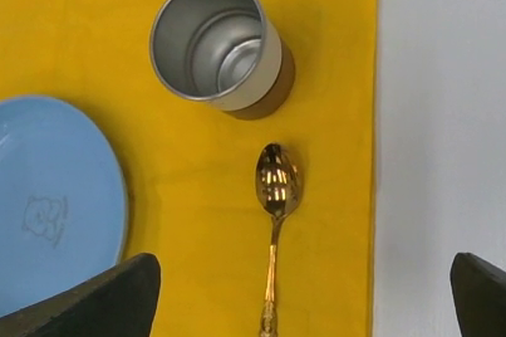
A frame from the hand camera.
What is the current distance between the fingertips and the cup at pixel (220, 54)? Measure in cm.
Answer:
26.7 centimetres
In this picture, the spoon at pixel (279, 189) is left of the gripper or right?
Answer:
left
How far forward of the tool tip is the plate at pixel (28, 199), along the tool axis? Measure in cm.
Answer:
18.3 centimetres
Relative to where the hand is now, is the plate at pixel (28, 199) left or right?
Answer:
left
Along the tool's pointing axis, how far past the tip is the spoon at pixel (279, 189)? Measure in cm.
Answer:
14.3 centimetres
